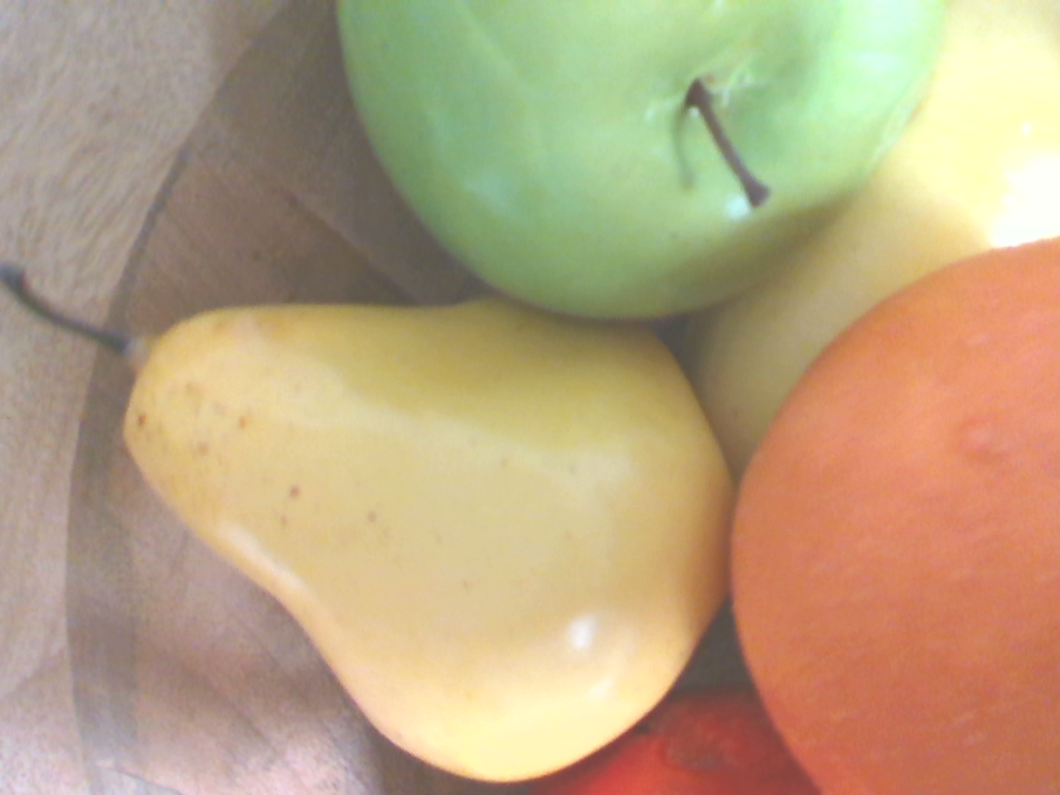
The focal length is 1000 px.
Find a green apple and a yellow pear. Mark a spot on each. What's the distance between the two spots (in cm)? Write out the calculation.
Green apple: pixel (535, 128), depth ≈ 11.2 cm
Yellow pear: pixel (476, 489), depth ≈ 12.8 cm
Difference in the image plane ≈ 4.3 cm
Depth difference = 12.8 - 11.2 = 1.6 cm
Distance = sqrt(difference in the image plane^2 + depth difference^2) = sqrt(4.3^2 + 1.6^2) = 4.6 cm
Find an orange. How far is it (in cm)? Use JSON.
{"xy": [896, 525], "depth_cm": 10.4}
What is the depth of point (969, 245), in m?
0.12
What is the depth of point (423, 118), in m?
0.12
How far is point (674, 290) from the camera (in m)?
0.13
